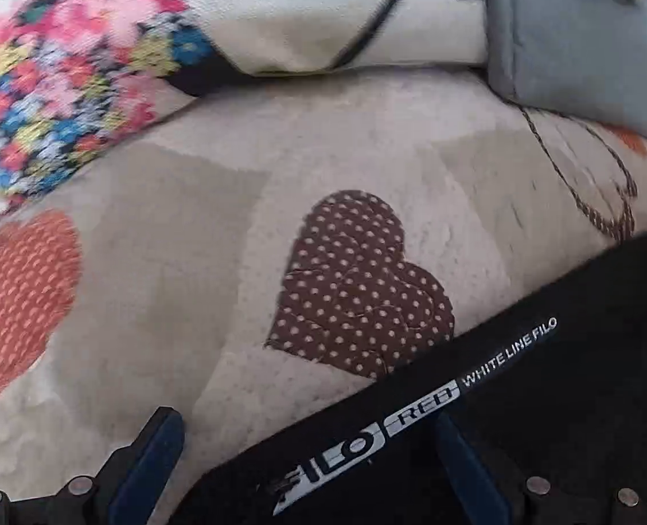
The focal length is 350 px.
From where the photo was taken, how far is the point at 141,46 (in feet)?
0.38

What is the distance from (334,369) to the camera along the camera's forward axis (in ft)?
0.38

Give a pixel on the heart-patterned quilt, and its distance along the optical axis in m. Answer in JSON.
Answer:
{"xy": [140, 250], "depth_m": 0.127}

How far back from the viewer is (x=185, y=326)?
0.382 ft

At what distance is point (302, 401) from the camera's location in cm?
10.9

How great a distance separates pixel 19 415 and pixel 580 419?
0.778 feet

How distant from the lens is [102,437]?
9.3 cm

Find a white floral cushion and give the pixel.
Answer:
(197, 15)

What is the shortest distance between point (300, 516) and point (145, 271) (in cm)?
10.4

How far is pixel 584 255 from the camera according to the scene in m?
0.15

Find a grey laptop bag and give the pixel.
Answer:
(592, 26)

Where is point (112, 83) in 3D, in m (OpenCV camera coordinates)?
(-0.091, -0.083, 0.122)

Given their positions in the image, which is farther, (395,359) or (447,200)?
(447,200)

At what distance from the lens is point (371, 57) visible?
171 mm

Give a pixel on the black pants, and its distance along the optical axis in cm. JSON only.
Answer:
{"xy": [569, 387], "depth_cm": 12.1}

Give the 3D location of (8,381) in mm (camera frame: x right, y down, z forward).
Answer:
(-127, 42, 94)

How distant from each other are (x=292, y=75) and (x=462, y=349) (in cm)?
15.5

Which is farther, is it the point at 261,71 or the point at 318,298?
the point at 261,71

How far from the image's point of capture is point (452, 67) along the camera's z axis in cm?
21.7

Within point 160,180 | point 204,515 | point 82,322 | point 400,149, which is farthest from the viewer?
point 400,149

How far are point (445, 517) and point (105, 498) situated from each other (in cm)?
10.6
